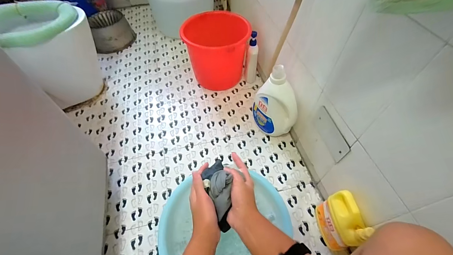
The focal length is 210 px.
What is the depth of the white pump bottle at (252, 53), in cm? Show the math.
Edges: (254, 30), (249, 83)
Actual size ≈ 29.2 cm
Size in pixels = √((254 − 249)² + (83 − 30)²) = 53 px
Depth = focal length × actual size ÷ size in pixels = 210 × 29.2 ÷ 53 = 115.7 cm
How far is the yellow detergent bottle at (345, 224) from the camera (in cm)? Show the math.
Edges: (329, 196), (359, 245)
Actual size ≈ 19.4 cm
Size in pixels = √((359 − 329)² + (245 − 196)²) = 57 px
Depth = focal length × actual size ÷ size in pixels = 210 × 19.4 ÷ 57 = 71.5 cm
